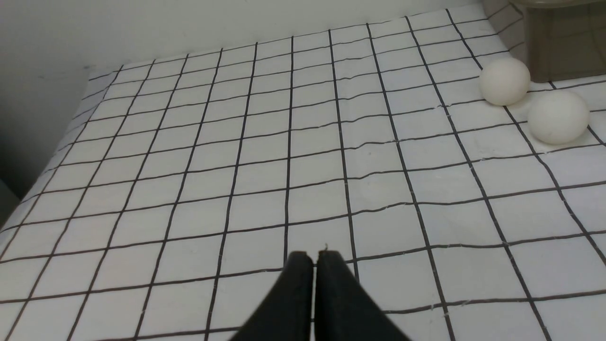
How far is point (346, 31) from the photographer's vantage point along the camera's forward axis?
534mm

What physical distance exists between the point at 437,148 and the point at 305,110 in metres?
0.140

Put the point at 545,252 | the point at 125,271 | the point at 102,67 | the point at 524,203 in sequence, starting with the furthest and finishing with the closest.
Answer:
the point at 102,67 > the point at 125,271 > the point at 524,203 > the point at 545,252

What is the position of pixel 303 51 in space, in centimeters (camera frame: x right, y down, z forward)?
(-0.2, -15.2, 52.1)

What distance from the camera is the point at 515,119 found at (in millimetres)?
359

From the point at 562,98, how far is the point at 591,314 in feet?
0.529

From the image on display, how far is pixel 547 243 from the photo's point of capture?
0.886 ft

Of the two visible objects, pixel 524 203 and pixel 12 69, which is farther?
pixel 12 69

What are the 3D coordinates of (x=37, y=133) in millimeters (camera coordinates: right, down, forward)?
(-422, -68, 679)

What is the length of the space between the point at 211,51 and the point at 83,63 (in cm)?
18.4

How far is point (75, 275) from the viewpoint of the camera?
32.3 centimetres

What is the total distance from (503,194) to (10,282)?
37.3cm

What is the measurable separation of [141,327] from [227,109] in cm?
24.8

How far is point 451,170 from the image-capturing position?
0.330m

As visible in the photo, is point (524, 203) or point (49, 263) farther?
point (49, 263)

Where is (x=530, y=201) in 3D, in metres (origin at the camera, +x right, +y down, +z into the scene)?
(0.155, 0.017, 0.295)

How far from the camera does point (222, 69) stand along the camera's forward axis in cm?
52.6

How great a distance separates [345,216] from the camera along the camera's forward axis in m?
0.316

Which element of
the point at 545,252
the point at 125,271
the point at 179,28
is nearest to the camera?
the point at 545,252

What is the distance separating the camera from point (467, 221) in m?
0.293

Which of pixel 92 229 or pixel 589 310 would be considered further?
pixel 92 229

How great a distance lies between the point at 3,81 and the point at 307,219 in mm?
551

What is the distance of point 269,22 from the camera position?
54.8 cm
